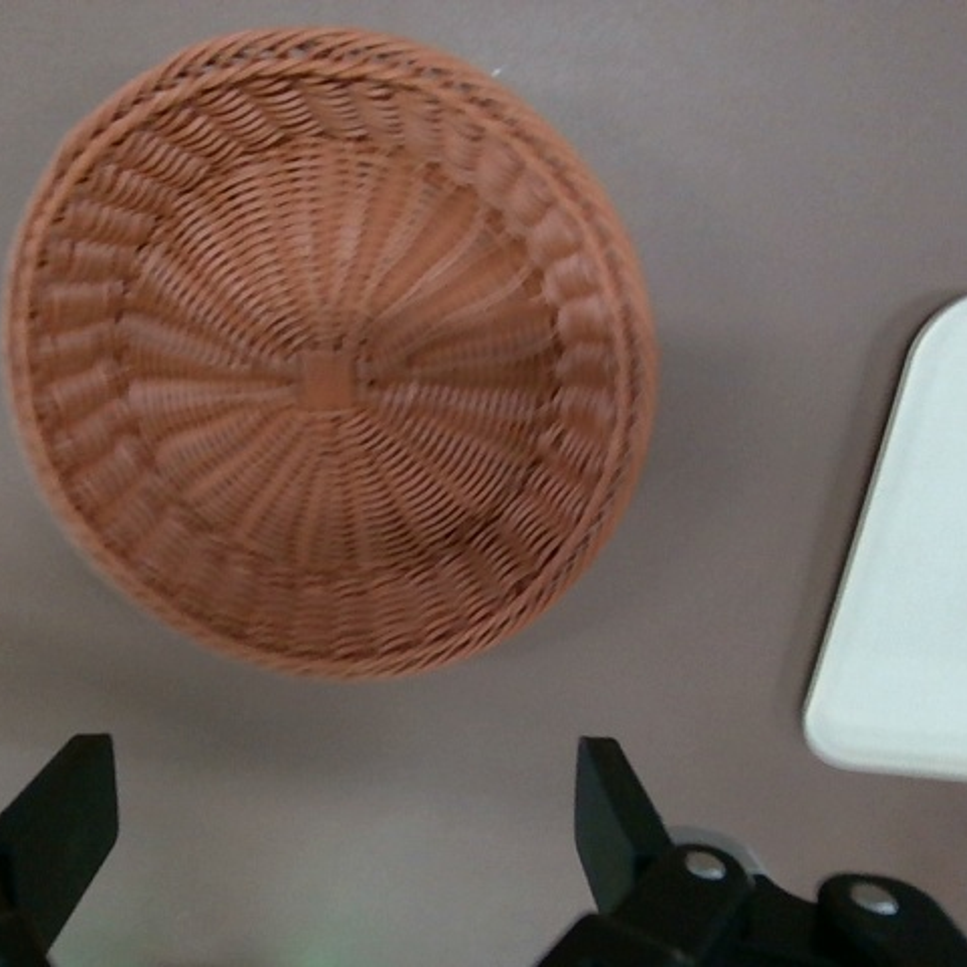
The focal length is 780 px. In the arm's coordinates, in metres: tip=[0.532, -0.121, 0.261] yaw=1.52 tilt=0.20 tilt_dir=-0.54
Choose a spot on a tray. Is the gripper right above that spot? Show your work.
Tray: at (949, 567)
Where the gripper would land: (428, 433)
Gap right in the image ≈ 0.273 m
Gap up in the image ≈ -0.073 m
Image right, in the arm's axes = (cos(yaw), sin(yaw)) = (cos(1.52), sin(1.52)) = (0.051, 0.999)
Image up, in the arm's axes = (-sin(yaw), cos(yaw)) = (-0.999, 0.051)
Move = gap right * image right + gap up * image up = 0.273 * (0.051, 0.999) + (-0.073) * (-0.999, 0.051) = (0.087, 0.269) m
New position = tip + move = (0.532, -0.121) + (0.087, 0.269) = (0.619, 0.148) m
Length of the move = sqrt(0.087^2 + 0.269^2) = 0.283 m
Lined up (within 0.02 m)? 0.283 >= 0.02, so no
